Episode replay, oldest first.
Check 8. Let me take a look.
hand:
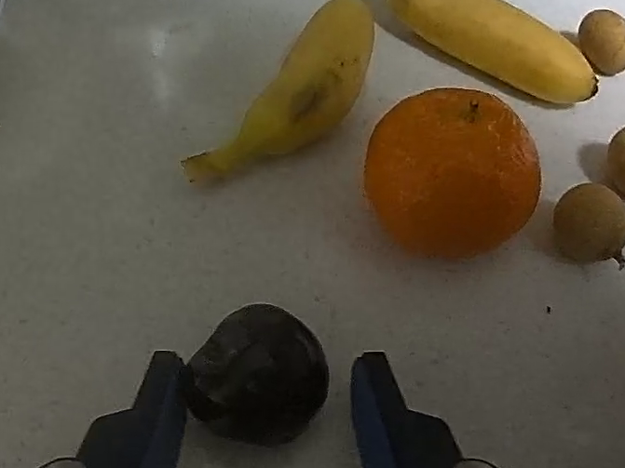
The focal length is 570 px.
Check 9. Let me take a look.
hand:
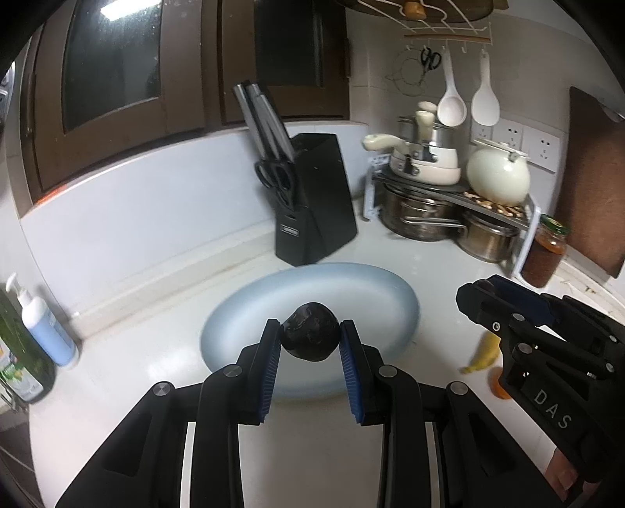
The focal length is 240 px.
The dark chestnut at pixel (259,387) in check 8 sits 10.6 centimeters from the camera.
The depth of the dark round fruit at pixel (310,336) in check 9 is 10.8 centimeters.
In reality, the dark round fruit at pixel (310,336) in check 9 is 2.9 centimeters wide.
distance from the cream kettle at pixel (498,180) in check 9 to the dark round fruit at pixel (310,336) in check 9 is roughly 49.1 centimeters
